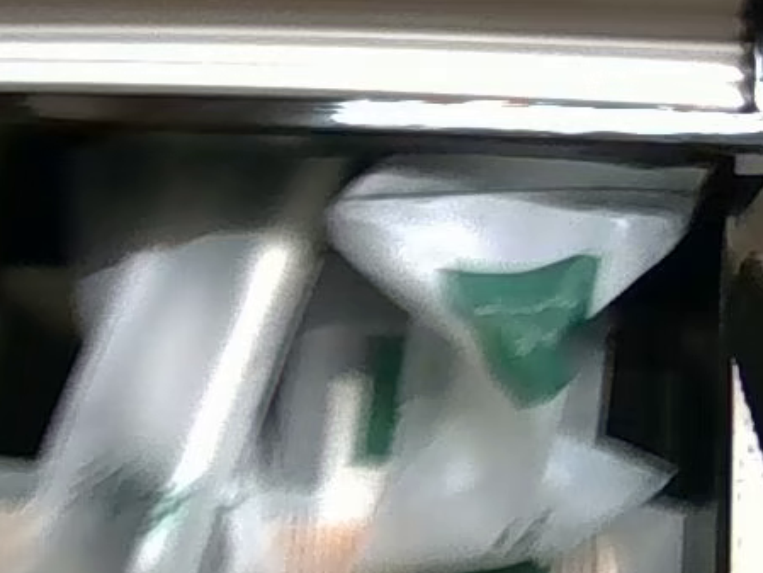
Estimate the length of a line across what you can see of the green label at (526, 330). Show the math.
True size ≈ 2.5 cm
Endpoints: (519, 269), (536, 405)
Size in the image = √((536 − 519)² + (405 − 269)²) = 137 px
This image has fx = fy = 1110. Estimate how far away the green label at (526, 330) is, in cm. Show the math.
Distance from the camera = focal length × true size / size in the image = 1110 × 2.5 / 137 = 20.3 cm
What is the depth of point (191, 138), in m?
0.240
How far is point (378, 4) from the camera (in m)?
0.210
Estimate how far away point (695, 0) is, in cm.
20.3
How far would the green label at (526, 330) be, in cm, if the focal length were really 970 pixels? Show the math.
Distance from the camera = focal length × true size / size in the image = 970 × 2.5 / 137 = 17.7 cm
